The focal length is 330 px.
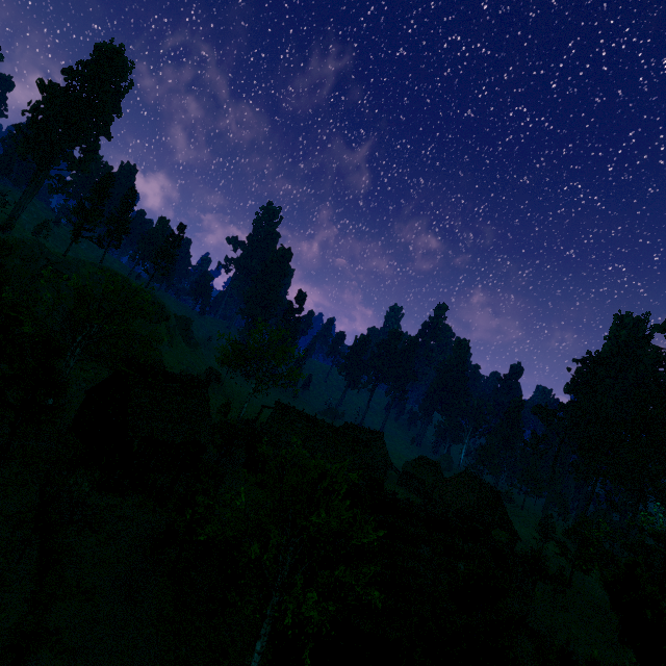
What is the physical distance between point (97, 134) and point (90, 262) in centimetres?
2966

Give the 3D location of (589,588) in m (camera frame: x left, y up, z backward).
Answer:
(-33.82, -33.68, -43.91)

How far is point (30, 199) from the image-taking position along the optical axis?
64.4 metres

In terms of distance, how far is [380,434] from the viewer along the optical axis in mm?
66875

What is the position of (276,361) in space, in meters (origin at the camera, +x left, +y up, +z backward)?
(7.73, -3.90, -45.41)

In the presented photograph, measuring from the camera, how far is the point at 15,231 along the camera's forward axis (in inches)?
2908

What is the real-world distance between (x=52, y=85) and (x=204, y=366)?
2261 inches

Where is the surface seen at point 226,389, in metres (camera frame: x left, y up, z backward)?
(22.54, -11.99, -70.38)

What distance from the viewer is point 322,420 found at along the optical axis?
1639 inches

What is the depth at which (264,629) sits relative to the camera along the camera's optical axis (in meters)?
13.4

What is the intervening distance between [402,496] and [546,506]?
106ft

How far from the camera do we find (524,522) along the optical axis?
66.1 meters

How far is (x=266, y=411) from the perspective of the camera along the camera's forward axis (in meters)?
71.8

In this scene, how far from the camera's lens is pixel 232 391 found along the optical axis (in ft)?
239

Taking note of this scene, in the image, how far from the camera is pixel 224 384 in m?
73.9

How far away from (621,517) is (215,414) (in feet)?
291
